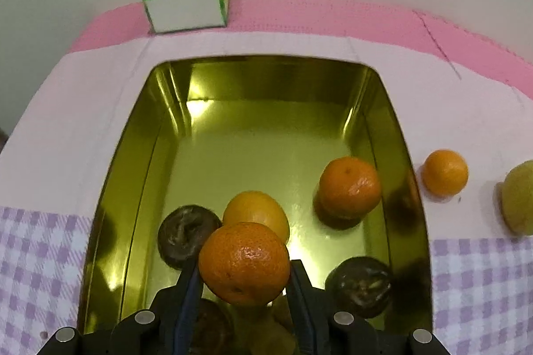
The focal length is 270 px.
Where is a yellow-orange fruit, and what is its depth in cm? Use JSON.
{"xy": [257, 212], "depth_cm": 14.1}
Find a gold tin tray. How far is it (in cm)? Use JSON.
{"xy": [136, 179], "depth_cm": 17.4}
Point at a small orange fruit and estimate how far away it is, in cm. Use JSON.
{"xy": [446, 172], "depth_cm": 15.2}
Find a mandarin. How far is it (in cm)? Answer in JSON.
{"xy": [244, 262], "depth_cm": 9.8}
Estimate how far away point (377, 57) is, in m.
0.25
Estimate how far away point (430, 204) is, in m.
0.17
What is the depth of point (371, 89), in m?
0.18
